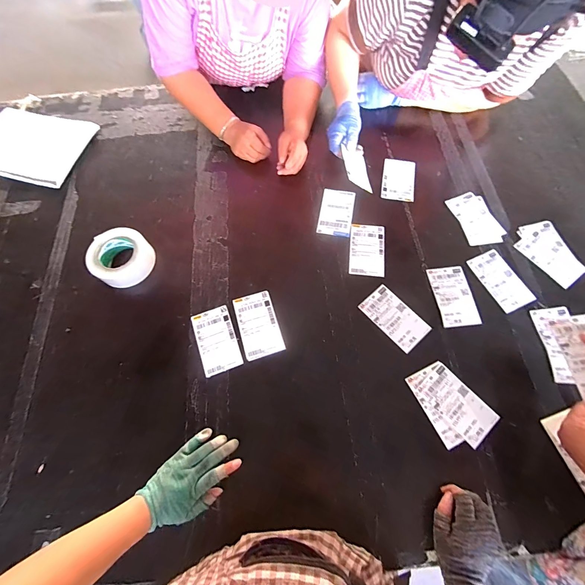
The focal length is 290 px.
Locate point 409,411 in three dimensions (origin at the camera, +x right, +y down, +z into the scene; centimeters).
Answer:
(22.3, 22.7, 56.1)

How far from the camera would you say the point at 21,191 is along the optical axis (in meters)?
0.732

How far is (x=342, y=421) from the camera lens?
1.841ft

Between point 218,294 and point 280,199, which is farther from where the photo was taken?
point 280,199

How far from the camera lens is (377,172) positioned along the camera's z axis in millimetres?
780

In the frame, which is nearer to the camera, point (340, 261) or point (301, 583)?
point (301, 583)

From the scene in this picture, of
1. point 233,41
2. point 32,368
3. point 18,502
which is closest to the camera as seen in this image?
point 18,502

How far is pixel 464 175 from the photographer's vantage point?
0.788m

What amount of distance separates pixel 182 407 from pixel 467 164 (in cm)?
91.9

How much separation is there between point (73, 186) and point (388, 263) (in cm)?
80.9

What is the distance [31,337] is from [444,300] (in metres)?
0.870

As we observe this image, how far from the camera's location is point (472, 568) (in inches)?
16.88

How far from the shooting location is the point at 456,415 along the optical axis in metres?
0.558

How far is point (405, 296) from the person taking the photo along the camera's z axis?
646mm

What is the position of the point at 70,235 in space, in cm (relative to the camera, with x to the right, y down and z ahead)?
(-53.0, -13.7, 70.2)

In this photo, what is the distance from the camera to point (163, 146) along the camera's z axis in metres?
0.812

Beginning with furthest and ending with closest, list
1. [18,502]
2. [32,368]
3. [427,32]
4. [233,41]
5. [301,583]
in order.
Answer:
[233,41]
[427,32]
[32,368]
[18,502]
[301,583]

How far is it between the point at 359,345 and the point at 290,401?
0.588ft

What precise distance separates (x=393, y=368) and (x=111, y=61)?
7.937ft

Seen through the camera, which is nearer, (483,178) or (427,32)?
(427,32)

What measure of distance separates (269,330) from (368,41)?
2.495ft

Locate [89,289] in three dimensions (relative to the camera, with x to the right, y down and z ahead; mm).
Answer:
(-450, -6, 650)

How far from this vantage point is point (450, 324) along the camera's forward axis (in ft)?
2.049
